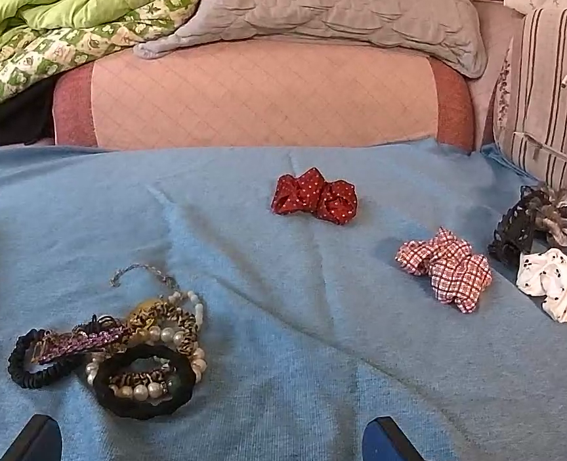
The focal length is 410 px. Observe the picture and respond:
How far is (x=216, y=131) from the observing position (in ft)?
2.229

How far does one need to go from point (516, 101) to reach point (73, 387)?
2.570ft

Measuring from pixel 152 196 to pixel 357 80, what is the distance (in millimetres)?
436

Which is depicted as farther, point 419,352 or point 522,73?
point 522,73

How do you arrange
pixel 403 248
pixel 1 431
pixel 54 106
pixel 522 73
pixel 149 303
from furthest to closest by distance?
pixel 54 106 > pixel 522 73 > pixel 403 248 > pixel 149 303 > pixel 1 431

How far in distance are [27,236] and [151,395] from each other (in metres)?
0.274

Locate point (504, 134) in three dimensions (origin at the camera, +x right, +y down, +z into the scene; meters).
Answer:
(0.423, -0.198, 0.671)

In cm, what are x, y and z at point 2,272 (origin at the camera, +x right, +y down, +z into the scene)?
(-26.2, 3.0, 31.3)

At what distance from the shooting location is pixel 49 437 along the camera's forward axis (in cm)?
8.4

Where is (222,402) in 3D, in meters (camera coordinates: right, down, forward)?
(-0.033, 0.098, 0.213)

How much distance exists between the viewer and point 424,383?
0.772ft

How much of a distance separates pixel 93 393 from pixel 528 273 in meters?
0.366

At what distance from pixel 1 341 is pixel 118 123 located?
508 millimetres

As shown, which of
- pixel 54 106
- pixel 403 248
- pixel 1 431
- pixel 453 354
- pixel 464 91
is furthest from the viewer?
pixel 464 91

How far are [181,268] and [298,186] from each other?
6.47 inches

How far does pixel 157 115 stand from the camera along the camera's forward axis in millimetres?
660

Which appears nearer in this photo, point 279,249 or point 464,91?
point 279,249

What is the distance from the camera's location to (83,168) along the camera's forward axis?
1.824 ft

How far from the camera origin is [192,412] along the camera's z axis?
0.205 metres

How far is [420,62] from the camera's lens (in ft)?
2.346

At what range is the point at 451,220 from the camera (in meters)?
0.446

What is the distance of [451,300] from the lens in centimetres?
30.7

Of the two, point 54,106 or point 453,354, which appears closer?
point 453,354
